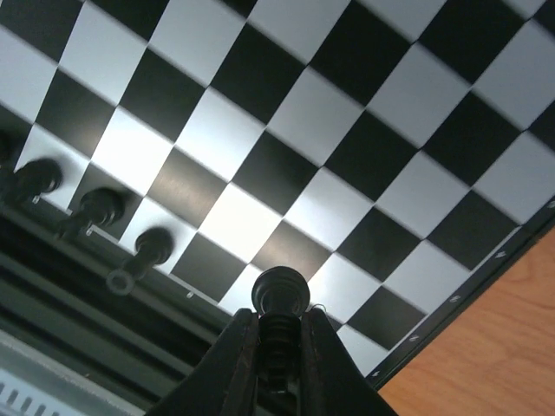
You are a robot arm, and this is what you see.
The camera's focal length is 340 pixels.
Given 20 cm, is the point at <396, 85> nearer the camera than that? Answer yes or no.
Yes.
